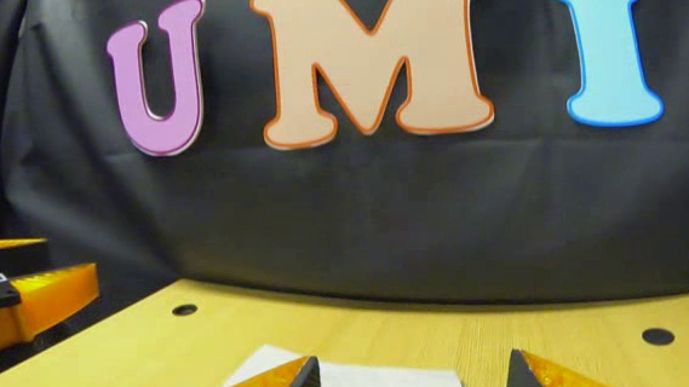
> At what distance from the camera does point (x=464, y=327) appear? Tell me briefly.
It's 552 mm away.
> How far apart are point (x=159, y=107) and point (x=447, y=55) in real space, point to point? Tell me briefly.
Roughly 543 mm in a straight line.
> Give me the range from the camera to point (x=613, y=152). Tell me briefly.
Looks like 472 mm.
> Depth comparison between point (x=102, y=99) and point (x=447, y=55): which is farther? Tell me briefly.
Point (x=102, y=99) is the farther one.
